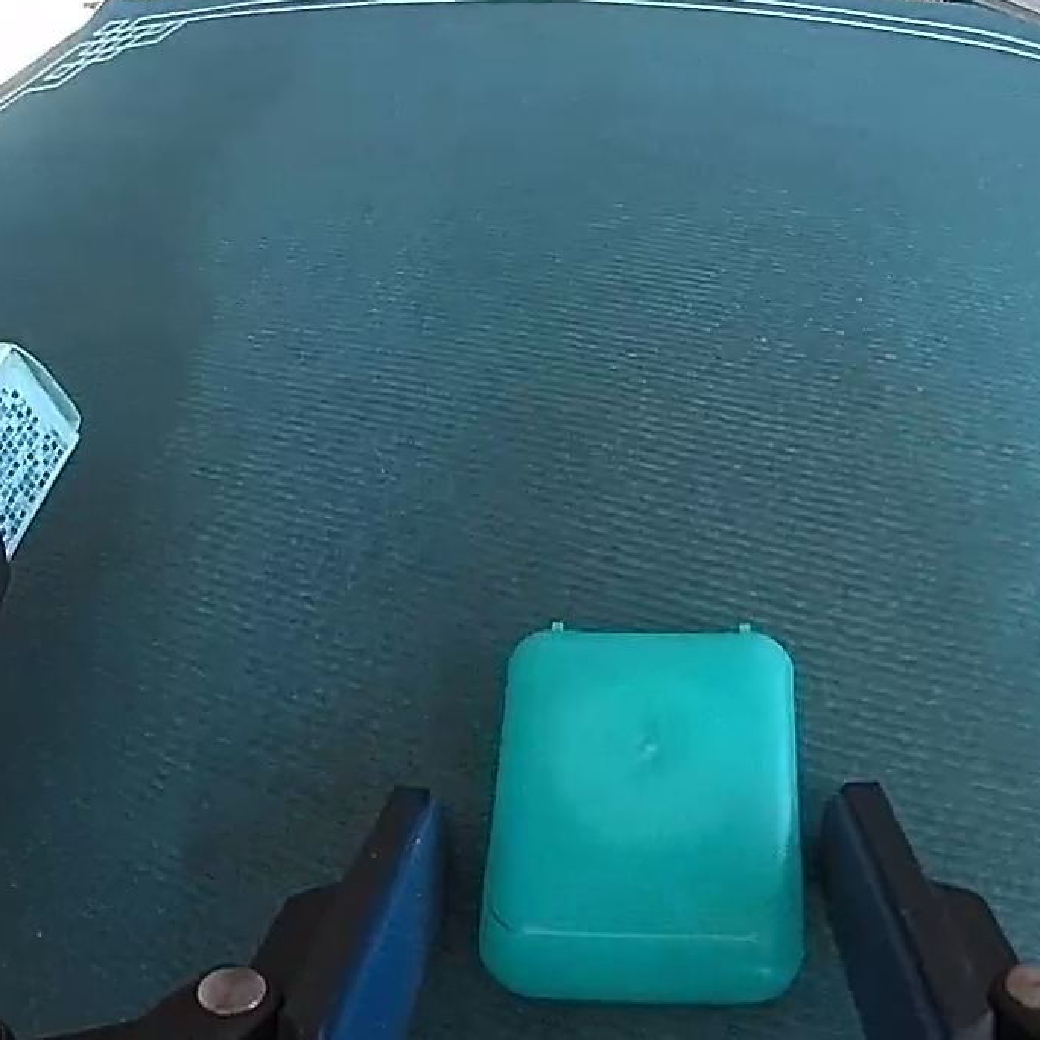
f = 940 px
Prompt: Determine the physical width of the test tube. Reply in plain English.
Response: No test tube in view, so I can't say.

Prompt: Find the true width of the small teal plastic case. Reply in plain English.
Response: 38 millimetres or so.

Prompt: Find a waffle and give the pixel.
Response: The camera can't see the waffle from here.

